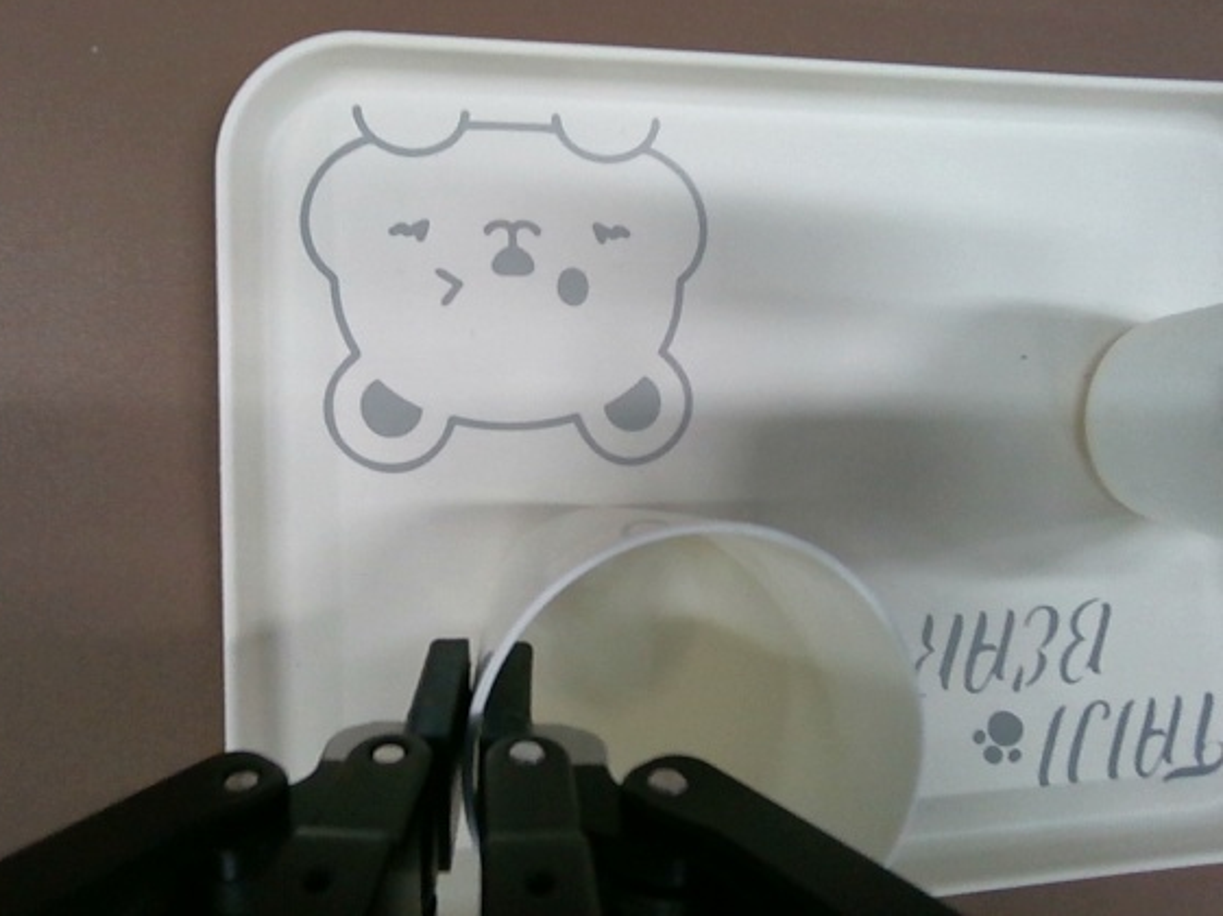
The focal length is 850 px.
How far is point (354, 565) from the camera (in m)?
0.20
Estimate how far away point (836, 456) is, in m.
0.23
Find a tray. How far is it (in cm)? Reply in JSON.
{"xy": [814, 299], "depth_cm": 22.5}
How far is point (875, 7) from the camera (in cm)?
23.1
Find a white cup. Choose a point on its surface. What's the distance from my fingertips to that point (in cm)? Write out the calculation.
Where the fingertips would meet: pixel (479, 721), depth ≈ 16.4 cm
White cup: pixel (1152, 426), depth ≈ 22.0 cm
Forward = object depth - fingertip depth = 22.0 - 16.4 = 5.6 cm
Right of the fingertips ≈ 17.3 cm
Down from the fingertips ≈ -5.6 cm
Distance = √(forward² + right² + down²) = √(5.6² + 17.3² + (-5.6)²) = 19.0 cm
